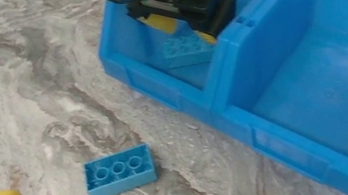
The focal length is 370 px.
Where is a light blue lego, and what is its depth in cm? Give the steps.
Pixel: (119, 170)
Endpoints: (113, 153), (125, 190)
Apparent size = √((125 − 113)² + (190 − 153)²) = 39 px
Real size ≈ 3.7 cm
Depth = focal length × real size / apparent size = 370 × 3.7 / 39 = 35.1 cm
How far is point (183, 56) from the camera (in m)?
0.449
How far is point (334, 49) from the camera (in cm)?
45.0
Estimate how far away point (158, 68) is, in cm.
46.0
